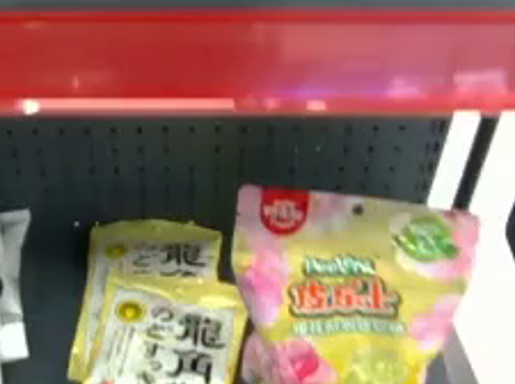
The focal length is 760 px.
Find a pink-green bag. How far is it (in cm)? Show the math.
Pixel: (355, 309)
Edge pixels: (243, 297), (451, 328)
Size in the image = √((451 - 243)² + (328 - 297)²) = 210 px
Actual size ≈ 15.7 cm
Distance = focal length · actual size / size in the image = 760 · 15.7 / 210 = 56.8 cm
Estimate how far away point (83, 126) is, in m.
0.71
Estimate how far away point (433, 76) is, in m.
0.30
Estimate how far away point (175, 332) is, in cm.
67.6
